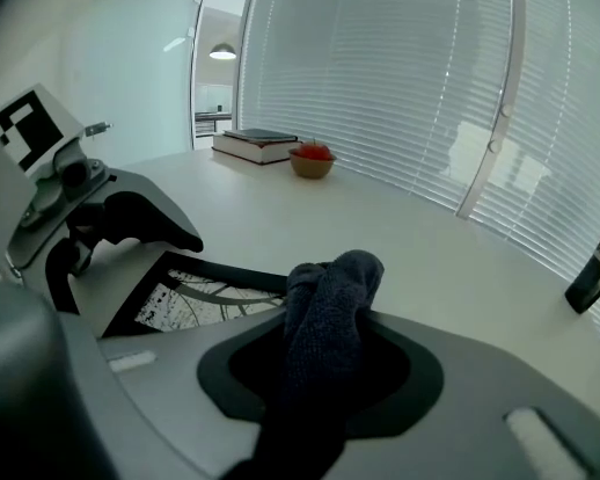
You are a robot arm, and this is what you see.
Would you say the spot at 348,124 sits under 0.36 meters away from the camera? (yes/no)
no

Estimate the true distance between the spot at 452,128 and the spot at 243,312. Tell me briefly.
I'd say 0.570 meters.

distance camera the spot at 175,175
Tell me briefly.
About 0.349 meters from the camera.

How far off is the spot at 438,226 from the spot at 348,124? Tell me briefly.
Straight line: 0.430 meters.

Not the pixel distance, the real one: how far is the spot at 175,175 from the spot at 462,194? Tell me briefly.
The distance is about 0.725 meters.

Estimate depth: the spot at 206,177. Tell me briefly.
Around 0.344 meters.

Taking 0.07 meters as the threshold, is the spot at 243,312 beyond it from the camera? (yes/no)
yes

